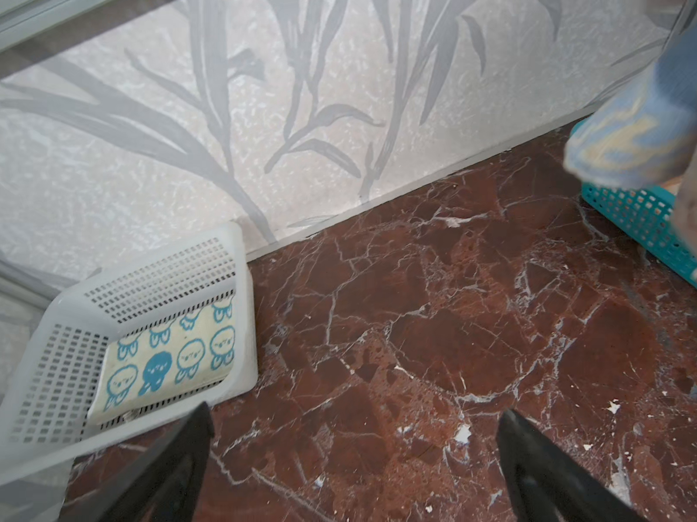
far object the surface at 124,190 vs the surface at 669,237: The surface at 124,190.
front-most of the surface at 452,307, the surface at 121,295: The surface at 452,307.
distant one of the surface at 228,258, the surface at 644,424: The surface at 228,258.
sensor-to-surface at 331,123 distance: 19 in.
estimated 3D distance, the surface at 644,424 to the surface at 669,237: 8 in.
